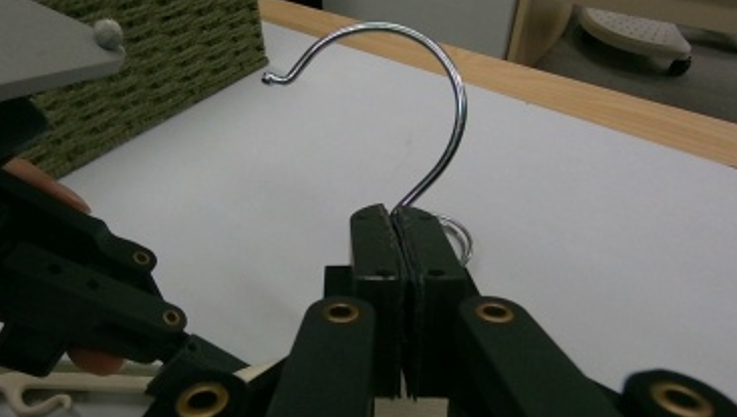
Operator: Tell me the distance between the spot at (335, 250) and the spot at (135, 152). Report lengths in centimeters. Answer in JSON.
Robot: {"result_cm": 17.4}
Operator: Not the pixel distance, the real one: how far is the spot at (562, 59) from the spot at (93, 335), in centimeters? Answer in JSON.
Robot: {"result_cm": 179.3}
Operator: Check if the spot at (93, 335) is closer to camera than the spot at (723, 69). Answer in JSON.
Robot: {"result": true}
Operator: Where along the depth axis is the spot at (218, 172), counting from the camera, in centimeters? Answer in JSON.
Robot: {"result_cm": 29.0}
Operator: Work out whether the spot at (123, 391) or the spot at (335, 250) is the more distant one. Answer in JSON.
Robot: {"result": "spot at (335, 250)"}
